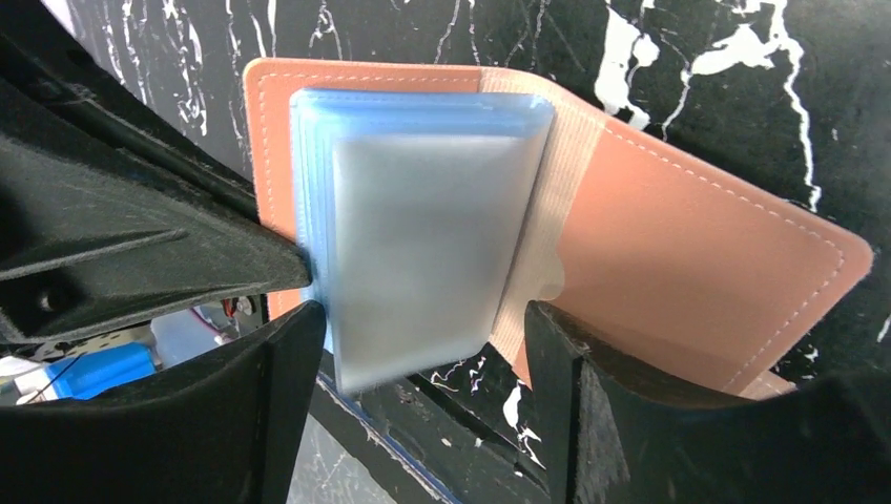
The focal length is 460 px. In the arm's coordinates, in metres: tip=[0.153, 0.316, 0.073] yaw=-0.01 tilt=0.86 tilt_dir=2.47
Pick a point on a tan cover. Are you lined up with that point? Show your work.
Tan cover: pixel (672, 254)
Going straight down, the gripper lands at: (422, 310)
Offset right in the image ~ 0.066 m
Offset up in the image ~ 0.030 m
Image right, in the arm's axes = (cos(yaw), sin(yaw)) = (cos(-0.01), sin(-0.01)) = (1.000, -0.010)
Image up, in the arm's axes = (-sin(yaw), cos(yaw)) = (0.010, 1.000)
Move = offset right * image right + offset up * image up = 0.066 * (1.000, -0.010) + 0.030 * (0.010, 1.000) = (0.066, 0.029) m
Target = tip + move = (0.153, 0.316) + (0.066, 0.029) = (0.219, 0.345) m
Distance to move = sqrt(0.066**2 + 0.029**2) = 0.072 m
Lined up (within 0.02 m)? 0.072 >= 0.02, so no
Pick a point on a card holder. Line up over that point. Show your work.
Card holder: pixel (416, 163)
Going straight down, the gripper lands at: (422, 310)
Offset right in the image ~ 0.011 m
Offset up in the image ~ 0.051 m
Image right, in the arm's axes = (cos(yaw), sin(yaw)) = (cos(-0.01), sin(-0.01)) = (1.000, -0.010)
Image up, in the arm's axes = (-sin(yaw), cos(yaw)) = (0.010, 1.000)
Move = offset right * image right + offset up * image up = 0.011 * (1.000, -0.010) + 0.051 * (0.010, 1.000) = (0.012, 0.051) m
Target = tip + move = (0.153, 0.316) + (0.012, 0.051) = (0.165, 0.367) m
Distance to move = sqrt(0.012**2 + 0.051**2) = 0.052 m
Lined up already (within 0.02 m)? 0.052 >= 0.02, so no
